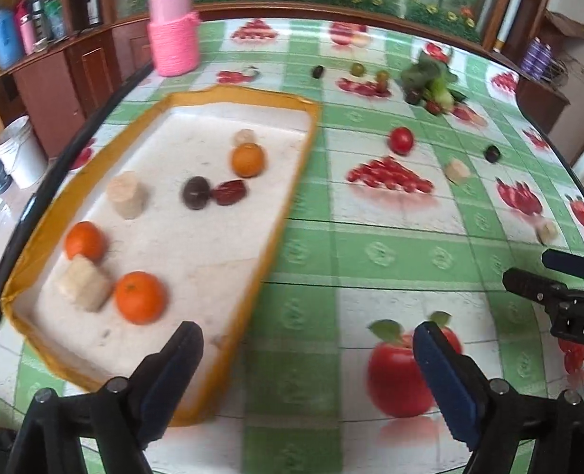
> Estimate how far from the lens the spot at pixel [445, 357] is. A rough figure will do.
The depth is 8 centimetres.
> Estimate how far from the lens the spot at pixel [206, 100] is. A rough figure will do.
The depth is 30 centimetres.
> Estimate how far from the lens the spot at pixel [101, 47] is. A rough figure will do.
The depth is 91 centimetres.
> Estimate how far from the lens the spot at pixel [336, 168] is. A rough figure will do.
The depth is 28 centimetres.
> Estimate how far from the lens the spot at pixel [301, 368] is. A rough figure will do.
The depth is 17 centimetres.
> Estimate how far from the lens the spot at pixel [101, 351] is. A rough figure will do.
The depth is 16 centimetres.
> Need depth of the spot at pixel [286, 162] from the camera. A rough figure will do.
27 centimetres from the camera.
